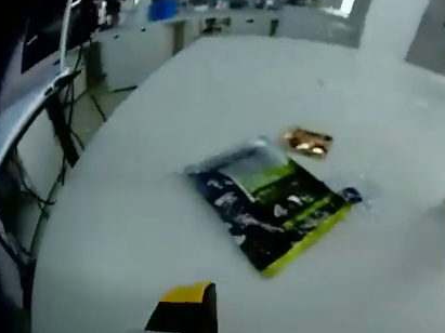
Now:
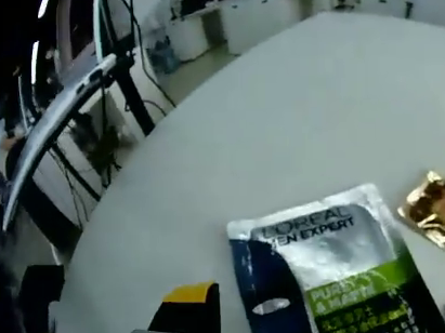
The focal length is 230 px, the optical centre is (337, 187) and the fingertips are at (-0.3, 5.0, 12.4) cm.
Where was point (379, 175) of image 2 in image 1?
[263, 132]
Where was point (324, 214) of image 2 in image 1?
[240, 150]
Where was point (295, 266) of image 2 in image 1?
[231, 175]
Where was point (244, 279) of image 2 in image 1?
[203, 190]
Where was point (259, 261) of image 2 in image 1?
[210, 179]
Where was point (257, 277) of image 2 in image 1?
[212, 187]
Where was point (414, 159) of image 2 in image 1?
[283, 123]
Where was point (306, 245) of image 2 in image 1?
[235, 165]
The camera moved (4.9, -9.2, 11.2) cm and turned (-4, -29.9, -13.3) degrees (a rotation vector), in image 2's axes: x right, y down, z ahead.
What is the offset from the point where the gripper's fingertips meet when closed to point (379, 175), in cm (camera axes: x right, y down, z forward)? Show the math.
In image 1: (263, 132)
Lens distortion: too large to triangulate
Estimated depth ≈ 19.1 cm
Right of the camera = (x − centre x) × depth ÷ focal length = (379 − 337) × 19.1 ÷ 230 = 3.5 cm
Down from the camera = (y − centre y) × depth ÷ focal length = (175 − 187) × 19.1 ÷ 230 = -1.0 cm
From the fingertips = (right, down, depth) − fingertips = (3.5, -1.0, 19.1) − (-0.3, 5.0, 12.4) = (3.8, -6.0, 6.7) cm
Would the fingertips close on that exact spot? no
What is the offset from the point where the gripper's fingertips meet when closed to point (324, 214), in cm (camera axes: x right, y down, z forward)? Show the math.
In image 1: (240, 150)
Lens distortion: small
With the camera's turn undone = (240, 150) rotated by (4, 29.9, 13.3) degrees = (376, 129)
Disparity in y = 129 − 214 = -85 px
Pixels from centre = 129 − 187 = -58 px
Depth = (focal length × move down − pixels from centre × move ahead) ÷ disparity = (230 × (-9.2) − (-58) × 11.2) ÷ (-85) = (-2116 − (-649.6)) ÷ (-85) = -1466.4 ÷ (-85) = 17.3 cm
Right of the camera = (x − centre x) × depth ÷ focal length = (324 − 337) × 17.3 ÷ 230 = -1.0 cm
Down from the camera = (y − centre y) × depth ÷ focal length = (214 − 187) × 17.3 ÷ 230 = 2.0 cm
From the fingertips = (right, down, depth) − fingertips = (-1.0, 2.0, 17.3) − (-0.3, 5.0, 12.4) = (-0.7, -3.0, 4.9) cm
Would the fingertips close on that exact spot? no
